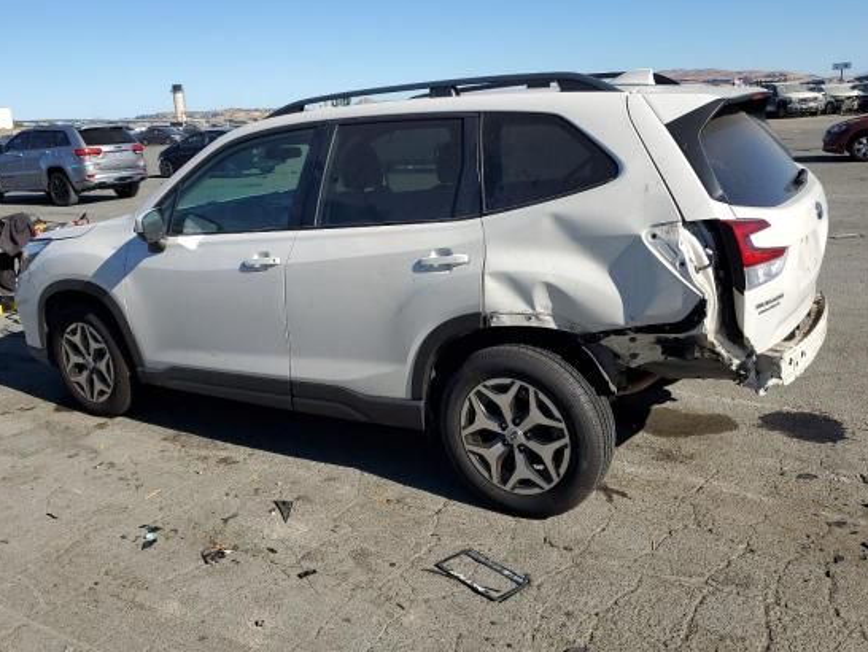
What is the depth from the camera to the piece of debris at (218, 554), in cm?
352.3
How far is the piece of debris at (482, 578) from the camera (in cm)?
324.8
